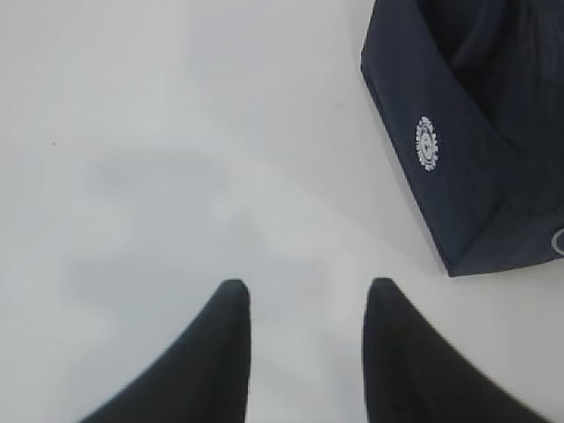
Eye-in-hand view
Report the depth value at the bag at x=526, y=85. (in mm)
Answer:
Maybe 240 millimetres.
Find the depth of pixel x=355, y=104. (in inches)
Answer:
About 17 inches.
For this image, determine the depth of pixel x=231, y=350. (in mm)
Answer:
Roughly 95 millimetres.
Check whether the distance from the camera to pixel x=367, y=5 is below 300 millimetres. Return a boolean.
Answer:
false
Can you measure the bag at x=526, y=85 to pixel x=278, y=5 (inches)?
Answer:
I get 12 inches.
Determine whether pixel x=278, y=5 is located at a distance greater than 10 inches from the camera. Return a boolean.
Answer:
true
